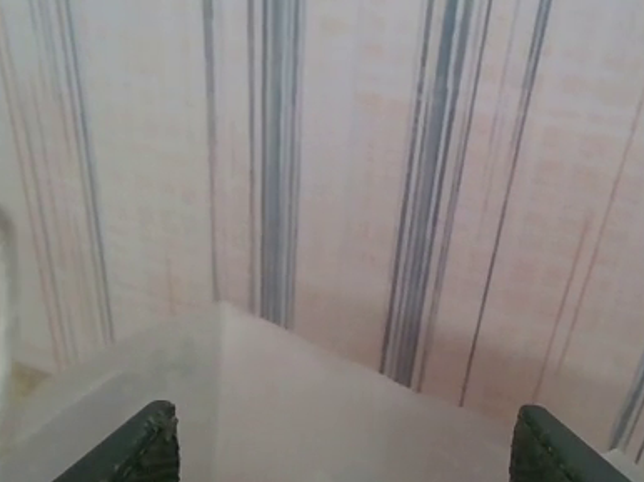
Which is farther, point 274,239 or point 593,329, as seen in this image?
point 274,239

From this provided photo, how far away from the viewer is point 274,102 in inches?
13.33

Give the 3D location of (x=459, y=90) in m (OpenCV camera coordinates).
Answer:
(0.064, -0.069, 0.299)

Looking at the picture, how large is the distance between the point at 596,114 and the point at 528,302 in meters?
0.107

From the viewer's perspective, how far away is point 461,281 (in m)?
0.351

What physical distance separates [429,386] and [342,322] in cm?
6.4

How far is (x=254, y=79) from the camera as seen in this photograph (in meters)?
0.336

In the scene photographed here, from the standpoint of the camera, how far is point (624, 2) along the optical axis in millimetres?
256

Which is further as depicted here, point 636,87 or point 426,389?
point 426,389

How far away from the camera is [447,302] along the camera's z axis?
0.361 meters

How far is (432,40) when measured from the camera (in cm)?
29.3

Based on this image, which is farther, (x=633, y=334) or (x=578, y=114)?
(x=633, y=334)

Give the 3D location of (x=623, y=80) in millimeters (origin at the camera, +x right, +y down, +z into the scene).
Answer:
(127, -68, 271)

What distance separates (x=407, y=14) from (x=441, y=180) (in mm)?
83

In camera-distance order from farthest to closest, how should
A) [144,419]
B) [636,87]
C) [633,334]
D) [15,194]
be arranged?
[15,194], [633,334], [636,87], [144,419]

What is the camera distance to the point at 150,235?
418 mm

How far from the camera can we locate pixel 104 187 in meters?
0.413

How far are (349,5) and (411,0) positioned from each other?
0.029 meters

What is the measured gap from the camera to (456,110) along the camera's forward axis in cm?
30.5

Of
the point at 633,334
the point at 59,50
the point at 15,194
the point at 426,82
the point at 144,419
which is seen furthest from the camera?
the point at 15,194

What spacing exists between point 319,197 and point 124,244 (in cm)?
14.9

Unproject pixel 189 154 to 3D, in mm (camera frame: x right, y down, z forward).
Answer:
(-75, -50, 376)

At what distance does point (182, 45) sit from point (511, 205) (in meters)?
0.187
